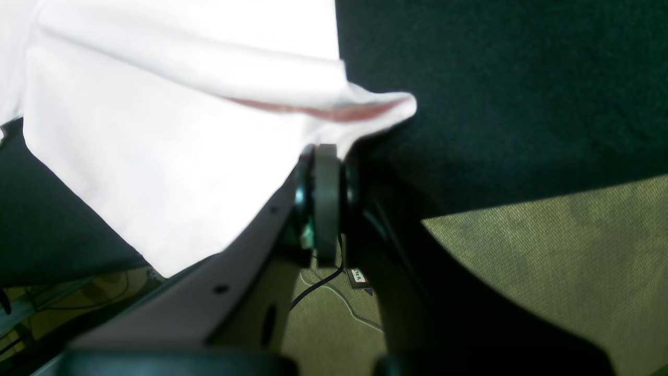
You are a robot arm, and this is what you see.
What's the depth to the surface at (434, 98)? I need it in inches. 4.1
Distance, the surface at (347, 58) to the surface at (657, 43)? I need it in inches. 3.6
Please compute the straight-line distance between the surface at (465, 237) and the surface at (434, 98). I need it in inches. 33.3
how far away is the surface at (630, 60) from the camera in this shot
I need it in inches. 3.2
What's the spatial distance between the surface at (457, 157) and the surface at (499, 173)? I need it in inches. 0.6
